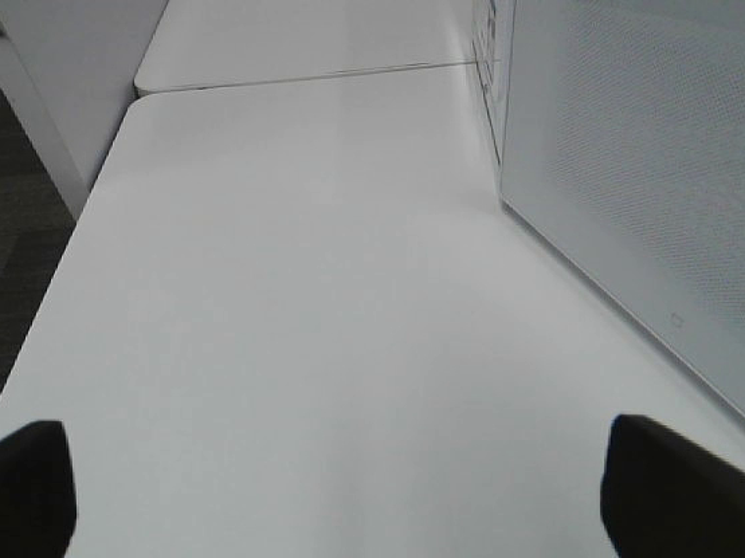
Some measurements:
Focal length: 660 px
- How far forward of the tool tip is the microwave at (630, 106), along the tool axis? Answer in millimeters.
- 269 mm forward.
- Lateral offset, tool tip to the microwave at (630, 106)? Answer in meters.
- Roughly 0.161 m right.
